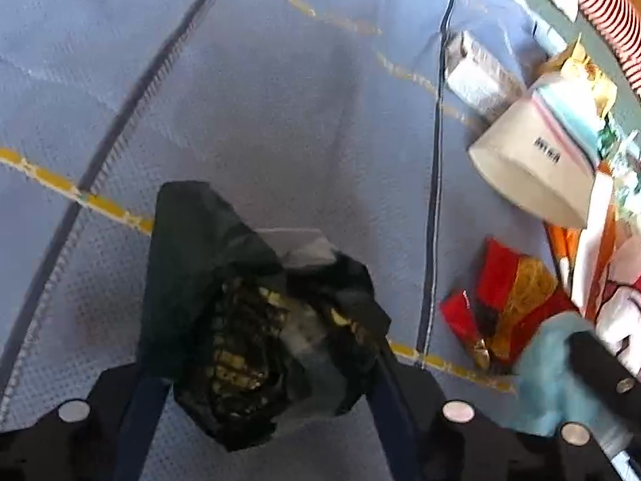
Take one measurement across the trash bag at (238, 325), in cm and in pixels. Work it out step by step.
Real span ~ 6.3 cm
Opposite edges: (145, 286), (370, 382)
Span in the image = sqrt((370 - 145)**2 + (382 - 286)**2) = 245 px
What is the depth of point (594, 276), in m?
0.224
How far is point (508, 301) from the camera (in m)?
0.195
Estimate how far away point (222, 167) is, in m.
0.161
